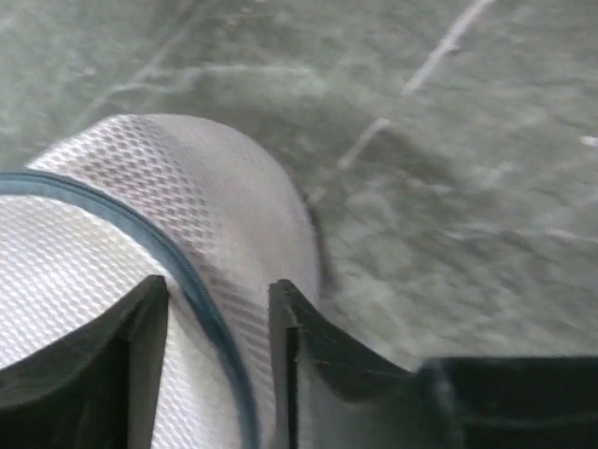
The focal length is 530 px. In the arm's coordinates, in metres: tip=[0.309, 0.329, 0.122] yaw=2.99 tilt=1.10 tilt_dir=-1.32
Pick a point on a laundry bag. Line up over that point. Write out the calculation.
Laundry bag: pixel (155, 195)
Spot straight below the gripper: (374, 282)
Gap right in the picture ≈ -0.032 m
Gap up in the picture ≈ 0.031 m
Picture right, in the arm's axes = (cos(yaw), sin(yaw)) = (cos(2.99), sin(2.99)) = (-0.989, 0.151)
Picture up, in the arm's axes = (-sin(yaw), cos(yaw)) = (-0.151, -0.989)
Move = gap right × picture right + gap up × picture up = -0.032 × (-0.989, 0.151) + 0.031 × (-0.151, -0.989) = (0.027, -0.035) m
New position = tip + move = (0.309, 0.329) + (0.027, -0.035) = (0.336, 0.294) m
Length of the move = √(0.027² + (-0.035)²) = 0.044 m
Lined up before moving (within 0.02 m)? 0.044 ≥ 0.02, so no
